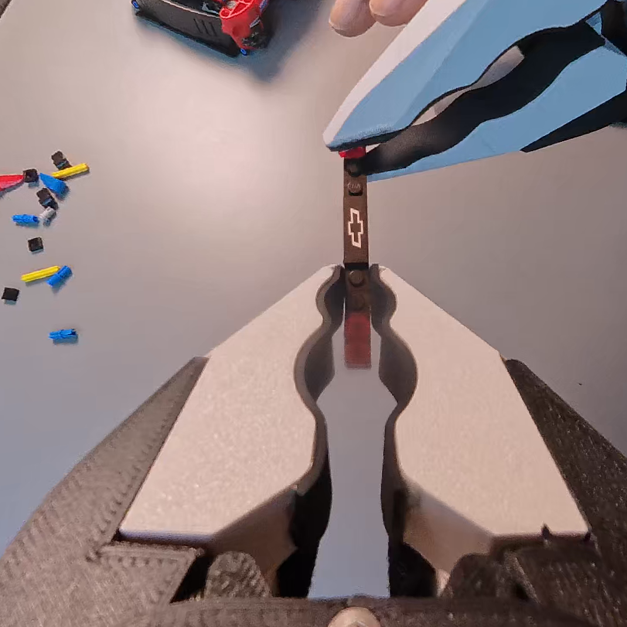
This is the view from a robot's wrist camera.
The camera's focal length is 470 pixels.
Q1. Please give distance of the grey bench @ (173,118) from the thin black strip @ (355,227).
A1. 25.3 cm

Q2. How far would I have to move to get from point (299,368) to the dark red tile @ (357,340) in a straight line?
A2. 5.3 cm

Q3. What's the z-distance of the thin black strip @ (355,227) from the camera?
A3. 15.2 cm

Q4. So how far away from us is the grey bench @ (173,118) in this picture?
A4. 35.0 cm

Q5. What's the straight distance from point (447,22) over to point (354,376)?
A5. 20.0 cm

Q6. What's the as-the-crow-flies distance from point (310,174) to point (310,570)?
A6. 24.6 cm

